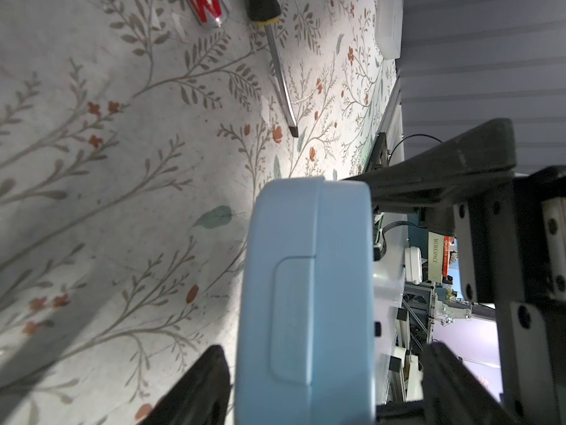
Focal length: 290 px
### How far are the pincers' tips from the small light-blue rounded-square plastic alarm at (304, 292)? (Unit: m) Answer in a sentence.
The separation between the fingertips and the small light-blue rounded-square plastic alarm at (304, 292) measures 0.034 metres.

